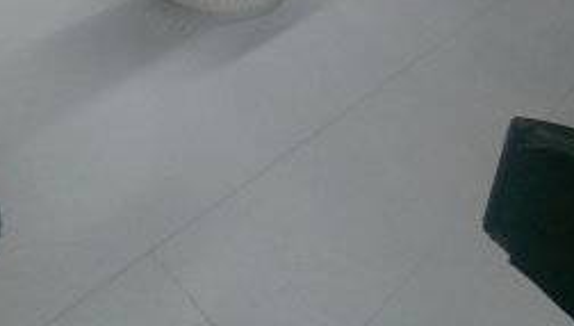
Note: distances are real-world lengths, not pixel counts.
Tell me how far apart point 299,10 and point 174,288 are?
23.6cm

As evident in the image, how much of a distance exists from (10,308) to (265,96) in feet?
0.615

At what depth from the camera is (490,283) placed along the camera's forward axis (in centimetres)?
28.4

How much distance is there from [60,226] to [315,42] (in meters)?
0.219

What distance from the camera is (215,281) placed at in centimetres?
22.8

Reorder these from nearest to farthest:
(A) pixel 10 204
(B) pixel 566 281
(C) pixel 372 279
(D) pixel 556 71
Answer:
(B) pixel 566 281, (A) pixel 10 204, (C) pixel 372 279, (D) pixel 556 71

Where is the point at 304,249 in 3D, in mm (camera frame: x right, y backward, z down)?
(8, -255, 44)

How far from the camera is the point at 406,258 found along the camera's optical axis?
10.78 inches

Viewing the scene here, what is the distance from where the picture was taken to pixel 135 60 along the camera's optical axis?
0.291 m

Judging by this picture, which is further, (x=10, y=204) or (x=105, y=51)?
(x=105, y=51)

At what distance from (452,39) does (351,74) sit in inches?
4.36

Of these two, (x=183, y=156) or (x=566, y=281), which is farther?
(x=183, y=156)

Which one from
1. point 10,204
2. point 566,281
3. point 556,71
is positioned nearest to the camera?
point 566,281

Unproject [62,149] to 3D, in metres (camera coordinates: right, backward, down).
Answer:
(-0.115, -0.239, -0.007)

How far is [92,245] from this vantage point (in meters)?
0.216

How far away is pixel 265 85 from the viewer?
0.315m

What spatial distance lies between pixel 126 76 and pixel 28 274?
0.430 feet

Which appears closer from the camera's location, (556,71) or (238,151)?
(238,151)

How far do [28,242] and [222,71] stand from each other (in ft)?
0.517

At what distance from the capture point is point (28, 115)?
0.244 m

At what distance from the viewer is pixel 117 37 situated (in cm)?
29.7

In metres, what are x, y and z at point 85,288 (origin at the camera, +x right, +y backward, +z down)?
(-0.088, -0.204, 0.055)

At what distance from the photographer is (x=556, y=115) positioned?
15.69 inches
